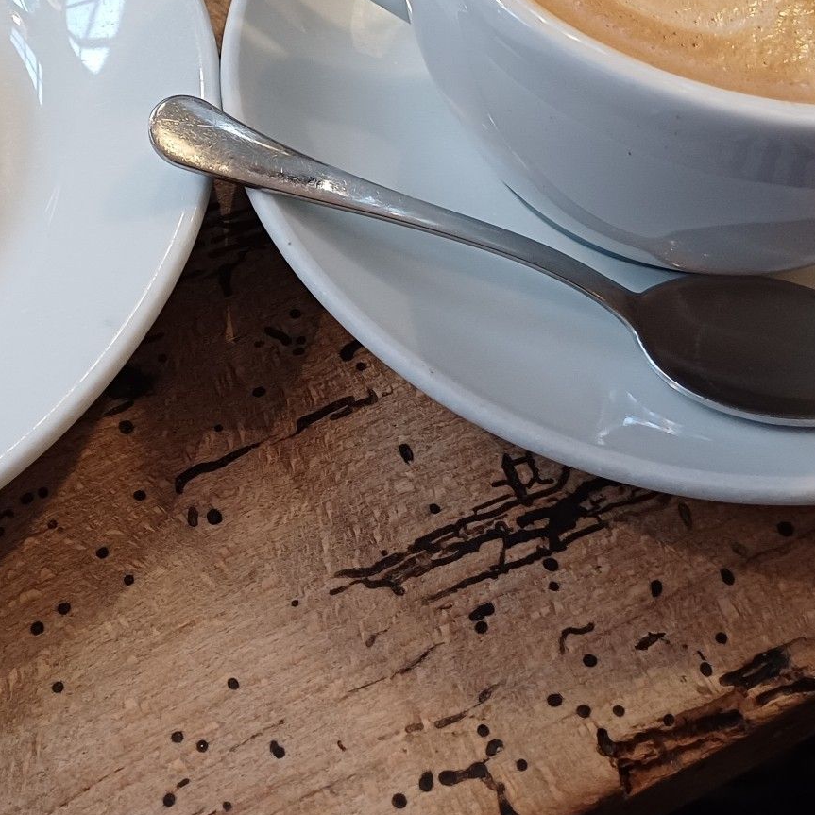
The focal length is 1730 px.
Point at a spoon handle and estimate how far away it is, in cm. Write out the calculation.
Location: (348, 193)
Edge pixels: (151, 117), (627, 295)
Apparent size = sqrt((627 - 151)^2 + (295 - 117)^2) = 508 px
True size ≈ 8.4 cm
Distance from the camera = focal length * true size / apparent size = 1730 * 8.4 / 508 = 28.6 cm
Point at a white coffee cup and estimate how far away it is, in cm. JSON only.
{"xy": [635, 110], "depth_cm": 24.4}
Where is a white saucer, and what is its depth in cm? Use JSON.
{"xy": [585, 378], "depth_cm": 26.9}
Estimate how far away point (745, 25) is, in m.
0.26
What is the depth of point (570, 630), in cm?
26.4
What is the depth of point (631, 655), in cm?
26.2
